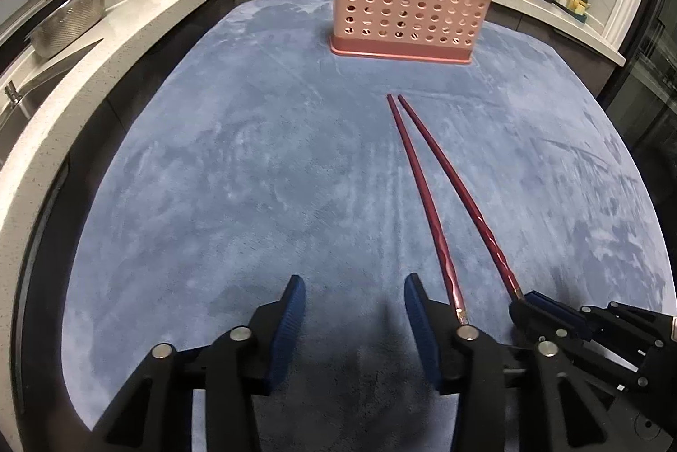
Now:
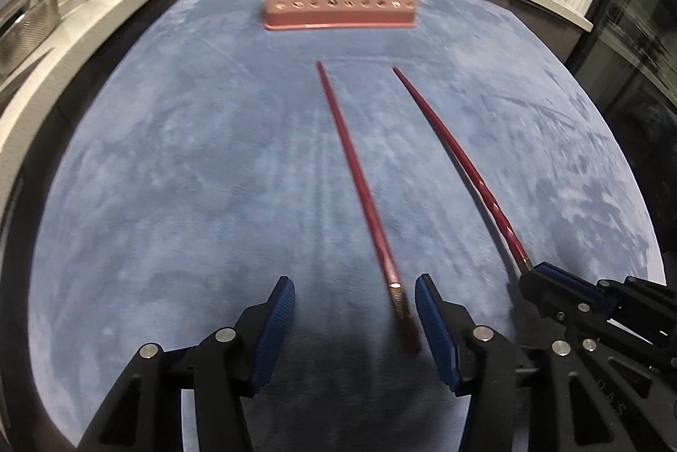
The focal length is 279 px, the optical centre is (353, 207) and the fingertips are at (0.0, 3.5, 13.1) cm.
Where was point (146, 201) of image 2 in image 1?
[220, 214]
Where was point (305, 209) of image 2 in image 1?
[384, 238]
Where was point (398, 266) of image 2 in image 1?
[462, 293]
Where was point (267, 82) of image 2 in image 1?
[340, 109]
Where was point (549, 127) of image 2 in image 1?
[587, 170]
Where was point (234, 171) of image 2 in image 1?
[314, 194]
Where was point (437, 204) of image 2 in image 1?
[494, 240]
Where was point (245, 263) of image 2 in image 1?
[327, 283]
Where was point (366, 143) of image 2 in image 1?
[436, 180]
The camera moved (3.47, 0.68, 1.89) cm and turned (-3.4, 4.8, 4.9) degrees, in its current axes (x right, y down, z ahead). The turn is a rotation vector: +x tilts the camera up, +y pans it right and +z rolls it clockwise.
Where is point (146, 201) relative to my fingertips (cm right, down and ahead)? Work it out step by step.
Same point in image 1: (220, 214)
Lens distortion: too large to triangulate
Depth: about 15.5 cm
Right of the camera: about -14.5 cm
Down from the camera: about -0.4 cm
From the fingertips = (right, down, depth) - fingertips = (-14.5, -0.4, 15.5) - (0.0, 3.5, 13.1) = (-14.5, -3.9, 2.4) cm
Between the fingers? no
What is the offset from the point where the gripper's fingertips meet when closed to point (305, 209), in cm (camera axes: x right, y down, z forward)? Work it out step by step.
Same point in image 1: (384, 238)
Lens distortion: small
Without the rotation = (384, 238) rotated by (3.4, -4.8, -4.9) degrees = (362, 219)
Parallax in x = 362 - 305 = 57 px
Pixels from centre = 362 - 353 = 9 px
Depth = (focal length * move right - pixels from centre * move ahead) / parallax = (279 * 3.47 - 9 * 1.89) / 57 = (968.13 - 17.01) / 57 = 951.12 / 57 = 16.7 cm
Right of the camera = (x - centre x) * depth / focal length = (305 - 353) * 16.7 / 279 = -2.9 cm
Down from the camera = (y - centre y) * depth / focal length = (209 - 207) * 16.7 / 279 = 0.1 cm
From the fingertips = (right, down, depth) - fingertips = (-2.9, 0.1, 16.7) - (0.0, 3.5, 13.1) = (-2.9, -3.4, 3.6) cm
Between the fingers? no
